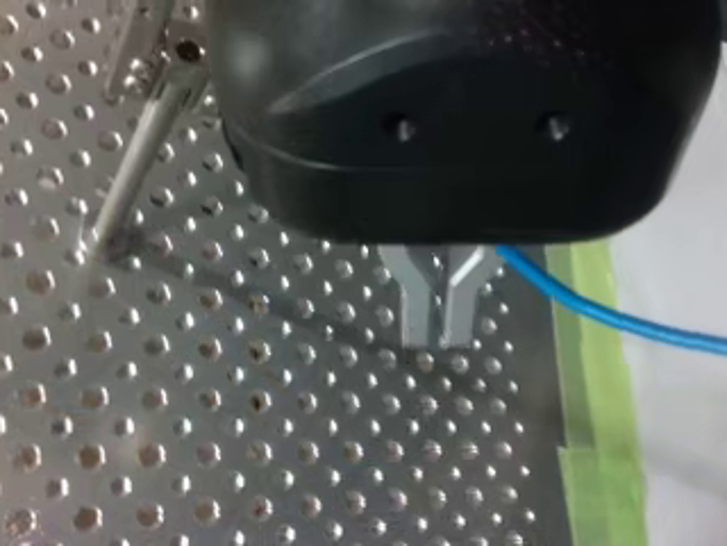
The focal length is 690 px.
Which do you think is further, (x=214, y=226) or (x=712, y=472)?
(x=712, y=472)

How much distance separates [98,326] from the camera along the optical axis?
25.3 centimetres

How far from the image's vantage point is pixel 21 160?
0.259 metres

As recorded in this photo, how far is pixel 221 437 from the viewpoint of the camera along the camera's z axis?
26.1 centimetres

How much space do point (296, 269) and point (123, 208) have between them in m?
0.085

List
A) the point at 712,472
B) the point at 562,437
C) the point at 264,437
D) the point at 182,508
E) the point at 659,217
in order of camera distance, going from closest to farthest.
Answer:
the point at 182,508 → the point at 264,437 → the point at 562,437 → the point at 712,472 → the point at 659,217

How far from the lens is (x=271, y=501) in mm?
262

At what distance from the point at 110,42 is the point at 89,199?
0.233ft

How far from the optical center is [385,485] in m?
0.287

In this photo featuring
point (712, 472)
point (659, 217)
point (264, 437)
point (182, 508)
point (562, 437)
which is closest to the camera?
point (182, 508)

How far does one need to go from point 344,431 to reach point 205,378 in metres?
0.062

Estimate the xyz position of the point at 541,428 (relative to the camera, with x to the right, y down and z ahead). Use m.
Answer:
(0.088, 0.077, 0.336)

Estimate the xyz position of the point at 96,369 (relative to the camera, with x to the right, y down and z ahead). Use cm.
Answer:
(-9.5, 3.4, 24.8)

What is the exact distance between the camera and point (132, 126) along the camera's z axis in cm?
28.6

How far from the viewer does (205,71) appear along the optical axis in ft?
0.549

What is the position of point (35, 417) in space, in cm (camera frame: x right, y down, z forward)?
(-11.0, 4.8, 23.4)

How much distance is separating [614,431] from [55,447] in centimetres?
26.7

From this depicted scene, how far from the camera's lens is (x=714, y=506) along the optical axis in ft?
1.253

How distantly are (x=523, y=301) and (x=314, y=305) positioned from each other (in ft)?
0.396

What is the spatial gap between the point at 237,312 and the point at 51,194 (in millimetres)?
81

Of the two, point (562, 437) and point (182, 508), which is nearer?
point (182, 508)

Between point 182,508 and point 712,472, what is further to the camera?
point 712,472

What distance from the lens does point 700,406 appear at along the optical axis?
403 millimetres
